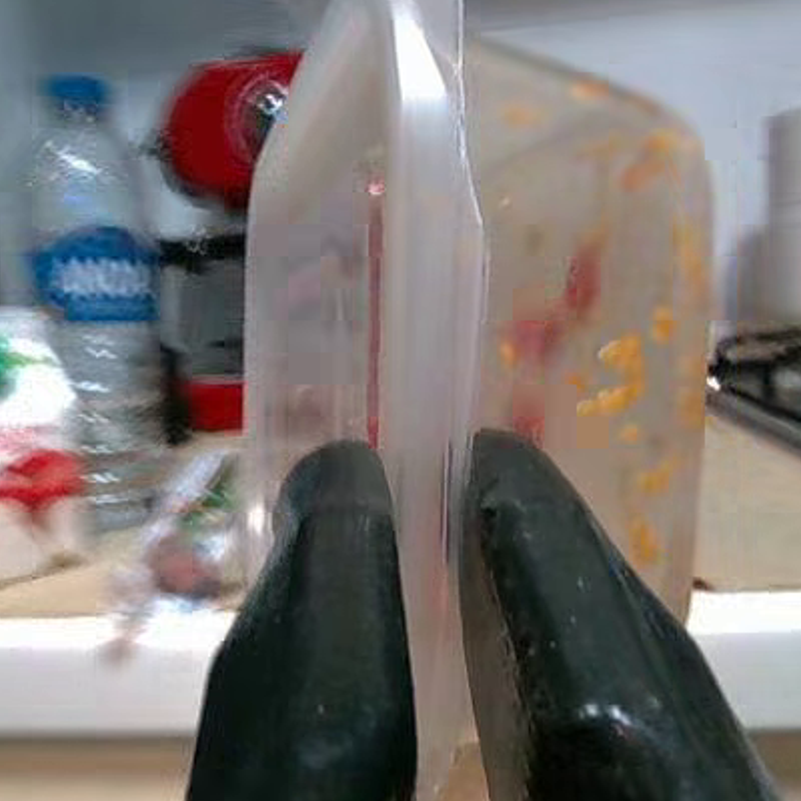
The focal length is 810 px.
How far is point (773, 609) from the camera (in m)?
0.253
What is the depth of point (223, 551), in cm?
27.7
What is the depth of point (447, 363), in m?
0.093
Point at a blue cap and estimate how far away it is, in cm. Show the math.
Location: (69, 91)
Edge pixels: (47, 93), (107, 93)
Size in the image = 107 − 47 = 60 px
Real size ≈ 2.7 cm
Distance from the camera = focal length × real size / size in the image = 810 × 2.7 / 60 = 36.5 cm
